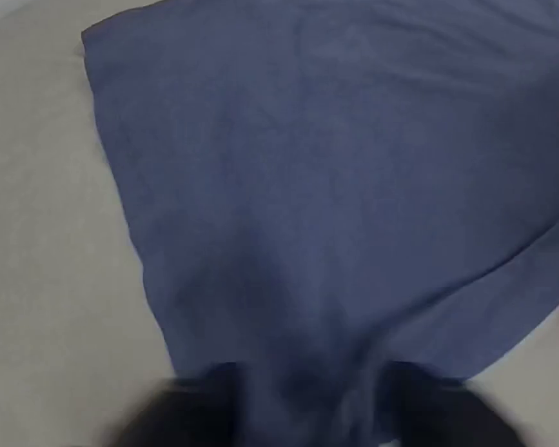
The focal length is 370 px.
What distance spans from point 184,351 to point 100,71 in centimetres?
27.5

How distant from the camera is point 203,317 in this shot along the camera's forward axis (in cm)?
15.9

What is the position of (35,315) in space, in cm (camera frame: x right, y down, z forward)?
(-13.5, 5.1, 17.1)

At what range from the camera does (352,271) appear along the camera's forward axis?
161 millimetres

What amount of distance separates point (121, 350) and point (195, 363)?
3.8cm

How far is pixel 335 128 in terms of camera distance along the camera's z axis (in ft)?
0.70

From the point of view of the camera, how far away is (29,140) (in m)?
0.26

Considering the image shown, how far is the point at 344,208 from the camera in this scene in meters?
0.18

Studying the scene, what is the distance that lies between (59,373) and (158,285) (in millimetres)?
69

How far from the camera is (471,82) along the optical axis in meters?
0.22

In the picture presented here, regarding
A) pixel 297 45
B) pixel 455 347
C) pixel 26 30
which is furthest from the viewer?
pixel 26 30

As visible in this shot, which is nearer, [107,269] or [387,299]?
[387,299]

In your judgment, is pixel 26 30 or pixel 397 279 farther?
pixel 26 30

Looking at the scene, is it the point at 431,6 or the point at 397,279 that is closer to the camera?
the point at 397,279

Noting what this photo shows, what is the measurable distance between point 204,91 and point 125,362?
18.8cm

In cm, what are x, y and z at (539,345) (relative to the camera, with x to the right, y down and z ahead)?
(11.3, 5.6, 12.9)

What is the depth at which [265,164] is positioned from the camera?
0.670 feet

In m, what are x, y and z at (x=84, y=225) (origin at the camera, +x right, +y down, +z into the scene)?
(-0.116, 0.002, 0.200)

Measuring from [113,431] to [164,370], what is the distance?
0.04m

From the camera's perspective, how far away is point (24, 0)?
716 millimetres

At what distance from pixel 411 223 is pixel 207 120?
0.14 m

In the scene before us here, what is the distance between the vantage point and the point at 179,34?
0.31 metres

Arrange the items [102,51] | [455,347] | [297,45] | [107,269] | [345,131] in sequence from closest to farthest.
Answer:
[455,347] → [107,269] → [345,131] → [297,45] → [102,51]
